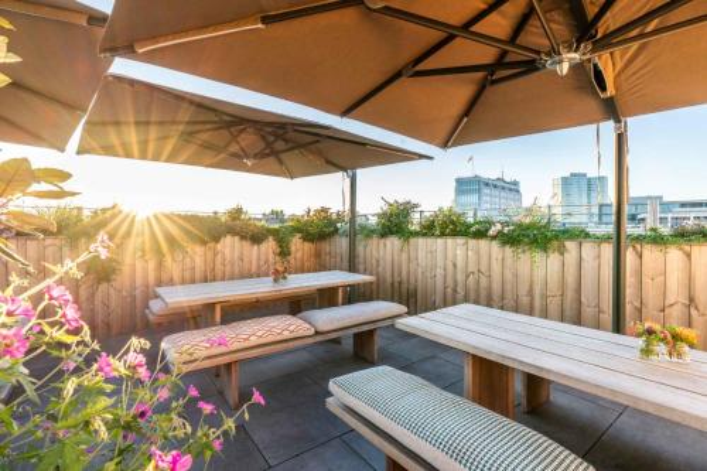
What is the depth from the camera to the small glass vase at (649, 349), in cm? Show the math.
Edges: (638, 350), (662, 350)
Physical size across the line of sight ≈ 12.0 cm
Apparent size = 662 − 638 = 24 px
Focal length ≈ 340 px
Depth = focal length × physical size ÷ apparent size = 340 × 12.0 ÷ 24 = 170.0 cm
